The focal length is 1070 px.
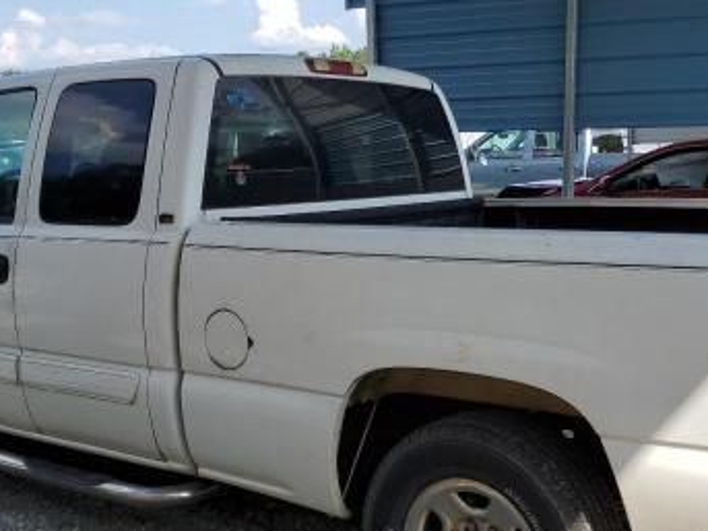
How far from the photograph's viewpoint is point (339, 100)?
4.53 metres

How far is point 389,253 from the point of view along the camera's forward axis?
3.20m

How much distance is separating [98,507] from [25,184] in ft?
4.98

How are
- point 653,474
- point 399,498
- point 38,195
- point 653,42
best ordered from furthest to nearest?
point 653,42 → point 38,195 → point 399,498 → point 653,474

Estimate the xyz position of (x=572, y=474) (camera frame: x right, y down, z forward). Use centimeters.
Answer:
(63, 60, 303)

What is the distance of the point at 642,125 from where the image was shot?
9074 mm

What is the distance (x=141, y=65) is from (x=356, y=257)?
1428 millimetres

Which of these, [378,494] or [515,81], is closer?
[378,494]

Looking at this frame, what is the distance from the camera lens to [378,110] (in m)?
4.74

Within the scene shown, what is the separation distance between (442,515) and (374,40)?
7207 mm

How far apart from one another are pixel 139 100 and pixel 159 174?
1.22 feet

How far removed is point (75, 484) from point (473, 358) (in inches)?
75.9

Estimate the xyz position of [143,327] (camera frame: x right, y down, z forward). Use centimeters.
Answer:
(-76, 22, 387)

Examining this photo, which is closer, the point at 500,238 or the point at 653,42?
the point at 500,238

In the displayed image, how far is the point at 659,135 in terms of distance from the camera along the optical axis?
670 inches

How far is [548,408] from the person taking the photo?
9.95 feet

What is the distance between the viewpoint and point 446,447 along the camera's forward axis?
320 cm

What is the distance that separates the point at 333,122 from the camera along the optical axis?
14.7ft

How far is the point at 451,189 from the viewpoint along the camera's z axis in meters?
5.08

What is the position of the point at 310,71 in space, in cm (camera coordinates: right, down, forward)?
(-17, -78, 443)

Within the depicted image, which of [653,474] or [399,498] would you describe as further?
[399,498]

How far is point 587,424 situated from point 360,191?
1776mm

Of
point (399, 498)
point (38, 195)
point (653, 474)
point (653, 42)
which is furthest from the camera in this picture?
point (653, 42)
